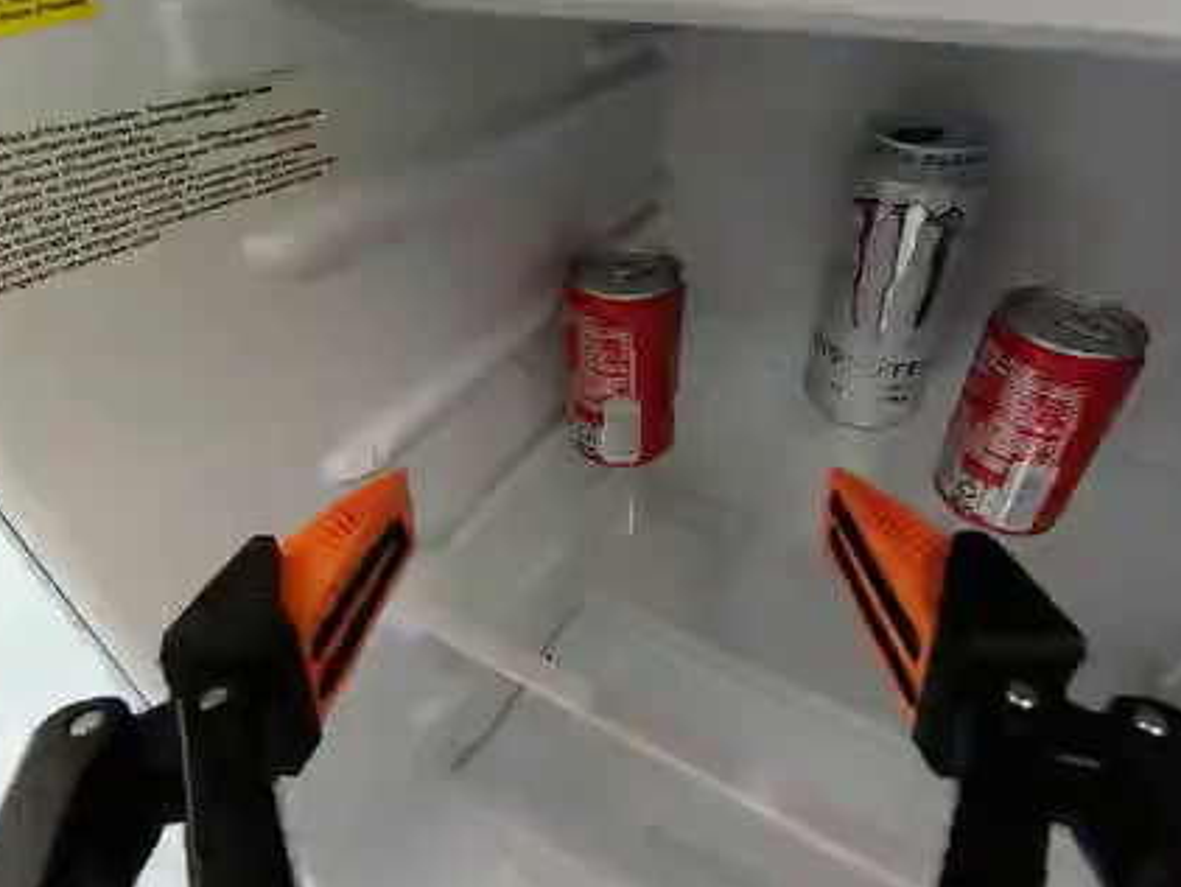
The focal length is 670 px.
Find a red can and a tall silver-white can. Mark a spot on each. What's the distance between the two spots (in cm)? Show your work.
Red can: pixel (628, 359), depth ≈ 30.5 cm
Tall silver-white can: pixel (899, 275), depth ≈ 31.0 cm
Difference in the image plane ≈ 13.2 cm
Depth difference = 31.0 - 30.5 = 0.5 cm
Total distance = sqrt(difference in the image plane^2 + depth difference^2) = sqrt(13.2^2 + 0.5^2) = 13.2 cm
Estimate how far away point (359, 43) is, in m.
0.198
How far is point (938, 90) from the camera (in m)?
0.329
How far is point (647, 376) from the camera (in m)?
0.313
